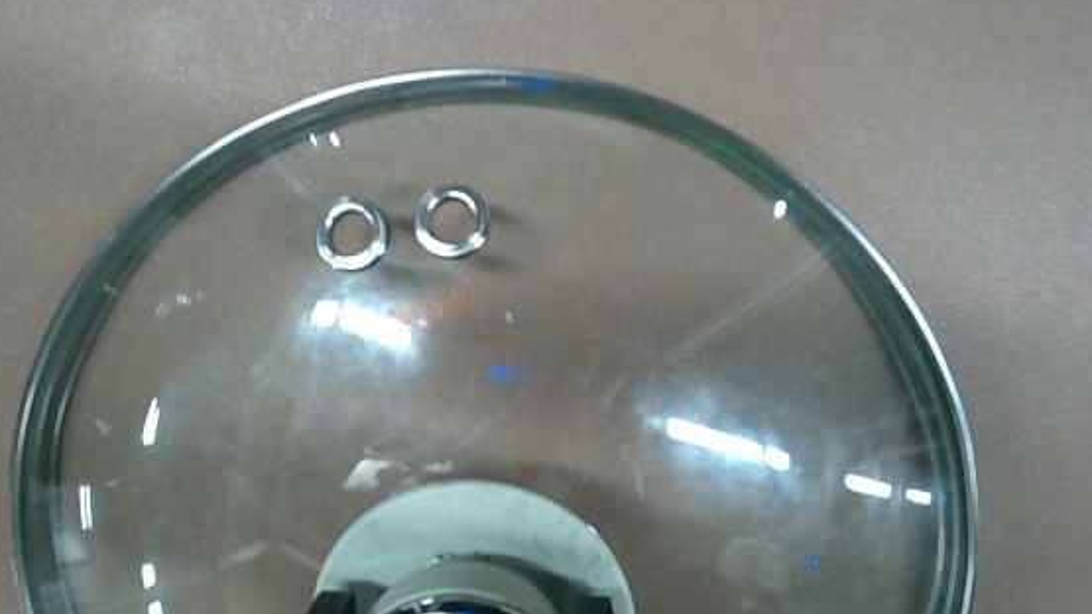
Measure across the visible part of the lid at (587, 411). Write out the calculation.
Real size ≈ 23.7 cm
Edge pixels: (31, 375), (966, 437)
Size in the image = √((966 - 31)² + (437 - 375)²) = 937 px
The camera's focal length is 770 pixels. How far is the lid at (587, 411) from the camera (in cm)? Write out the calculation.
Depth = focal length × real size / size in the image = 770 × 23.7 / 937 = 19.5 cm
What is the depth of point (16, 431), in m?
0.197
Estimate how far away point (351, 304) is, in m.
0.189
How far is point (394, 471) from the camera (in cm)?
19.7
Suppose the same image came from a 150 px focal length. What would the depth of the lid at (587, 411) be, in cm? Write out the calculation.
Depth = focal length × real size / size in the image = 150 × 23.7 / 937 = 3.8 cm
